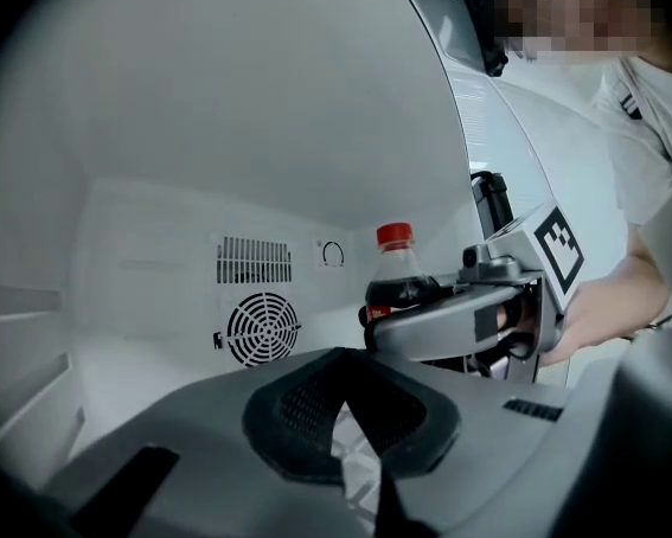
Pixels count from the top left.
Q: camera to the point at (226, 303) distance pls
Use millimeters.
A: 154 mm
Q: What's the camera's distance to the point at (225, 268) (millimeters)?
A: 159 mm
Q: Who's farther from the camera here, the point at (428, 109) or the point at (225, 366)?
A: the point at (225, 366)
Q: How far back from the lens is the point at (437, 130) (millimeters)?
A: 101 mm
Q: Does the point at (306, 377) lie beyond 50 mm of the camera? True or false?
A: true
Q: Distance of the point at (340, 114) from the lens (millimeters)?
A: 91 mm
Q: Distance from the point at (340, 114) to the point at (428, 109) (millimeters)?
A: 58 mm
